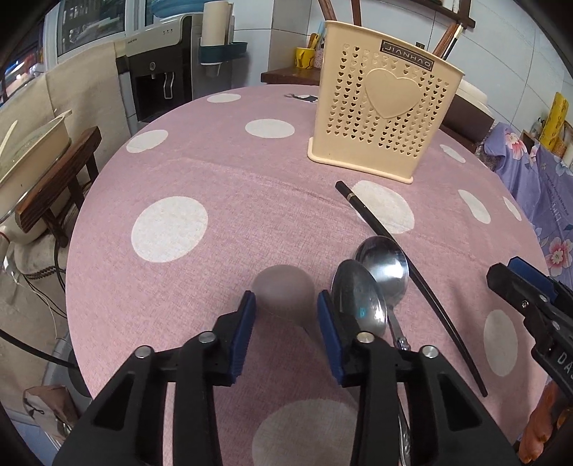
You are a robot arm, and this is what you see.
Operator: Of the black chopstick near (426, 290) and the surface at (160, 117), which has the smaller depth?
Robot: That would be the black chopstick near (426, 290).
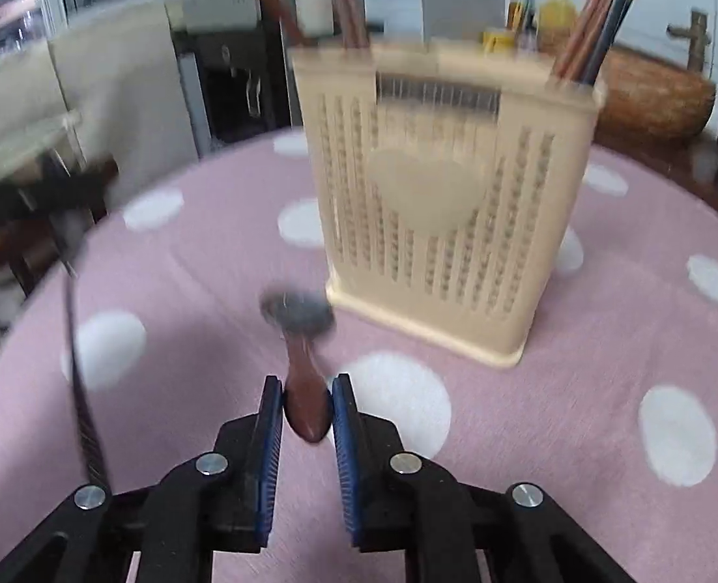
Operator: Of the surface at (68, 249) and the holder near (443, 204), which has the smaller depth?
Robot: That would be the surface at (68, 249).
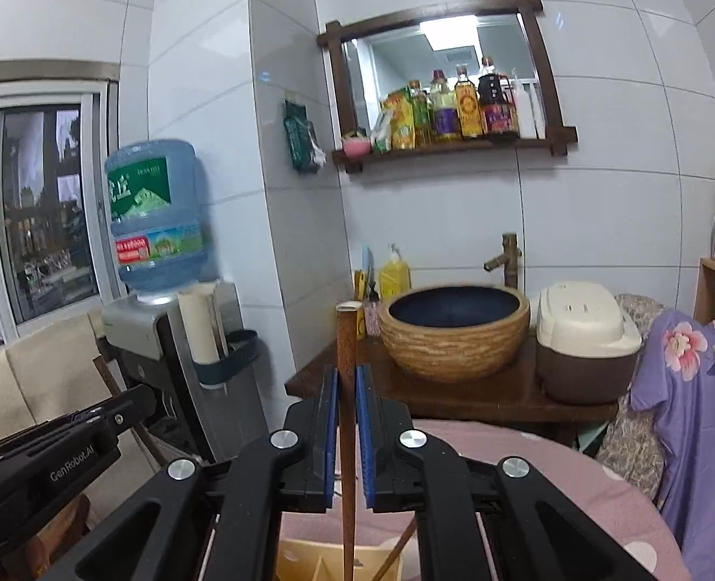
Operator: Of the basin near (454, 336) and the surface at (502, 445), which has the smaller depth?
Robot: That would be the surface at (502, 445).
